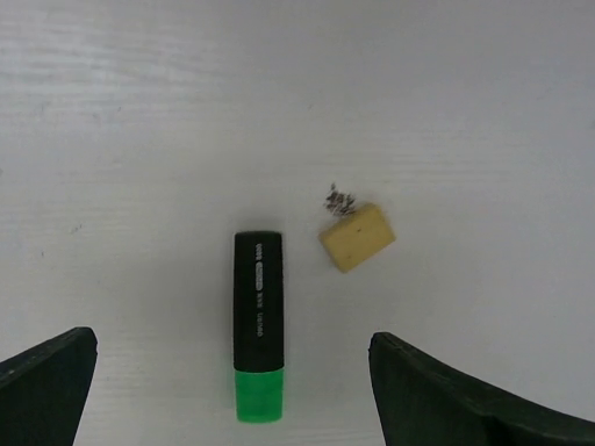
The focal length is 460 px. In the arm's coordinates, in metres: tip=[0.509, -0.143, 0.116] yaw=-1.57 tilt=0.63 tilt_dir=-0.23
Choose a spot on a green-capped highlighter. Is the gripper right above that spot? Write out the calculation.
Green-capped highlighter: pixel (257, 272)
Going straight down, the gripper lands at: (208, 273)
Offset right in the image ≈ 0.023 m
Offset up in the image ≈ 0.004 m
Image right, in the arm's axes = (cos(yaw), sin(yaw)) = (cos(-1.57), sin(-1.57)) = (0.001, -1.000)
Image up, in the arm's axes = (-sin(yaw), cos(yaw)) = (1.000, 0.001)
Move = offset right × image right + offset up × image up = 0.023 × (0.001, -1.000) + 0.004 × (1.000, 0.001) = (0.004, -0.023) m
New position = tip + move = (0.509, -0.143) + (0.004, -0.023) = (0.513, -0.166) m
Length of the move = √(0.004² + (-0.023)²) = 0.023 m
Lined up (within 0.02 m)? 0.023 ≥ 0.02, so no
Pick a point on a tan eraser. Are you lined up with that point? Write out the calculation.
Tan eraser: pixel (360, 235)
Going straight down, the gripper lands at: (208, 273)
Offset right in the image ≈ 0.074 m
Offset up in the image ≈ 0.021 m
Image right, in the arm's axes = (cos(yaw), sin(yaw)) = (cos(-1.57), sin(-1.57)) = (0.001, -1.000)
Image up, in the arm's axes = (-sin(yaw), cos(yaw)) = (1.000, 0.001)
Move = offset right × image right + offset up × image up = 0.074 × (0.001, -1.000) + 0.021 × (1.000, 0.001) = (0.021, -0.074) m
New position = tip + move = (0.509, -0.143) + (0.021, -0.074) = (0.530, -0.217) m
Length of the move = √(0.021² + (-0.074)²) = 0.077 m
Lined up (within 0.02 m)? 0.077 ≥ 0.02, so no
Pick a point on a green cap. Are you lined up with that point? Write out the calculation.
Green cap: pixel (257, 388)
Going straight down, the gripper lands at: (208, 273)
Offset right in the image ≈ 0.023 m
Offset up in the image ≈ -0.060 m
Image right, in the arm's axes = (cos(yaw), sin(yaw)) = (cos(-1.57), sin(-1.57)) = (0.001, -1.000)
Image up, in the arm's axes = (-sin(yaw), cos(yaw)) = (1.000, 0.001)
Move = offset right × image right + offset up × image up = 0.023 × (0.001, -1.000) + (-0.060) × (1.000, 0.001) = (-0.060, -0.023) m
New position = tip + move = (0.509, -0.143) + (-0.060, -0.023) = (0.449, -0.166) m
Length of the move = √((-0.060)² + (-0.023)²) = 0.064 m
Lined up (within 0.02 m)? 0.064 ≥ 0.02, so no
